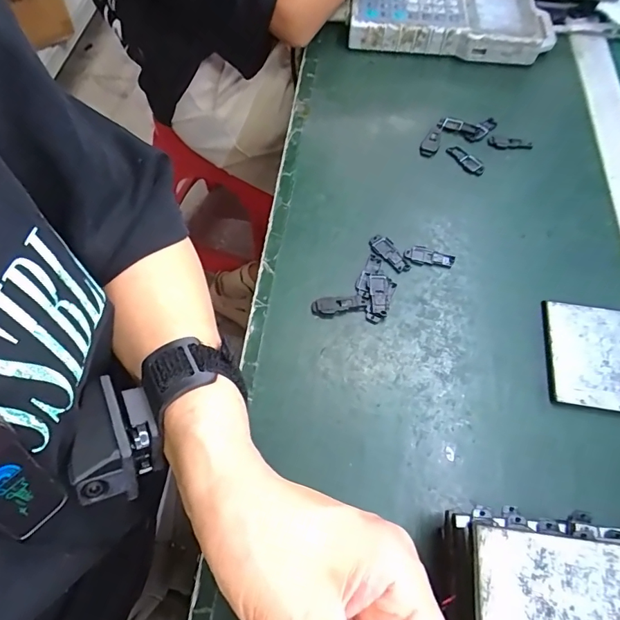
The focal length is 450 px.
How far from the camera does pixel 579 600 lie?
0.21 m

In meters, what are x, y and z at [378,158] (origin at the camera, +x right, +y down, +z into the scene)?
(0.064, -0.143, 0.422)

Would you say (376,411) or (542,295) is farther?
(542,295)

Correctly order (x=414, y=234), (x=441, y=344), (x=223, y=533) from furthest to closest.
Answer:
(x=414, y=234) > (x=441, y=344) > (x=223, y=533)

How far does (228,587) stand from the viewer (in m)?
0.17

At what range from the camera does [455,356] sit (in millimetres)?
328

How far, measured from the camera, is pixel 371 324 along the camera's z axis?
33.7cm

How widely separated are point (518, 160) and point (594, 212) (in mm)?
81

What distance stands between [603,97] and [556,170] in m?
0.14

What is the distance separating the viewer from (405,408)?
1.015 ft

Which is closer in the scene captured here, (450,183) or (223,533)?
(223,533)

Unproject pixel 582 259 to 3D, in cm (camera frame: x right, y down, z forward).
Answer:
(22.7, -4.2, 37.4)

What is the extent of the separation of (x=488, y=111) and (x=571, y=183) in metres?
0.11

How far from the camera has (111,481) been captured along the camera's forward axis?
0.696 feet

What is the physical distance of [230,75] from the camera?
0.67 metres

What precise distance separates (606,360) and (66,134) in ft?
1.21

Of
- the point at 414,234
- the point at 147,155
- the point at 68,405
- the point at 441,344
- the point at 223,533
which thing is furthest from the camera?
the point at 414,234

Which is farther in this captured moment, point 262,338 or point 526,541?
point 262,338

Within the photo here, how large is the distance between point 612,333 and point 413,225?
0.558 feet

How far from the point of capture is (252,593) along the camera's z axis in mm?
162

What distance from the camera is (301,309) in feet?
1.11

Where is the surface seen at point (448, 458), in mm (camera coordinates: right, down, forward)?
(91, 98, 295)

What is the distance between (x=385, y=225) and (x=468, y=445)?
0.614 ft
